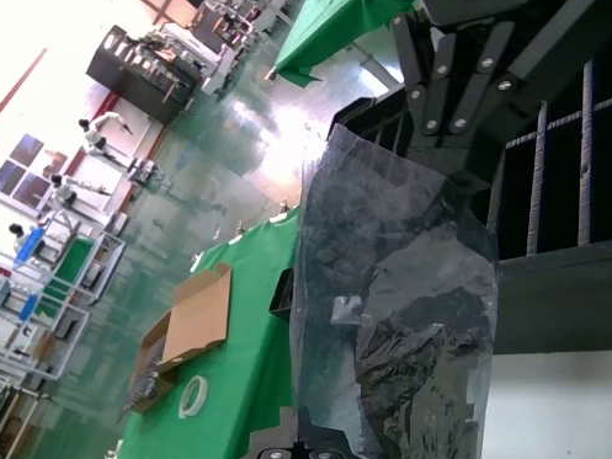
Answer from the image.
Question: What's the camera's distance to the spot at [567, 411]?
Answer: 0.43 m

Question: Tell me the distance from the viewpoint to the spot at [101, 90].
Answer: 7.73 m

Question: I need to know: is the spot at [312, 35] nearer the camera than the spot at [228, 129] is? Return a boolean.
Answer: true

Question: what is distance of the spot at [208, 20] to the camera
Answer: 6.33 m

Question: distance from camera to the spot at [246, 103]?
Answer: 5.32 m

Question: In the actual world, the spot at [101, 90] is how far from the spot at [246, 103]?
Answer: 3.71 m

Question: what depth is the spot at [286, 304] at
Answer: 0.57 m

